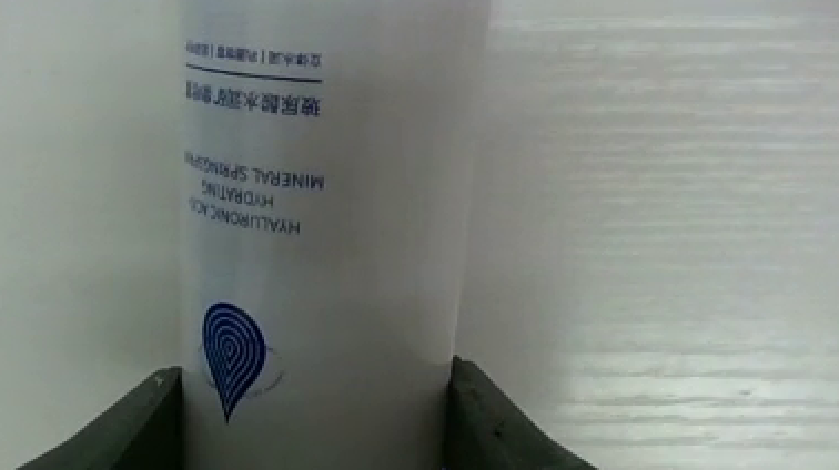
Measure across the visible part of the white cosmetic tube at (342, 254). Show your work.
Actual size ≈ 4.0 cm
Endpoints: (183, 254), (462, 254)
Apparent size = 462 - 183 = 279 px
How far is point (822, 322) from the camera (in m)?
0.154
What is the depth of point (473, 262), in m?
0.158
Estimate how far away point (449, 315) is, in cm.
13.1
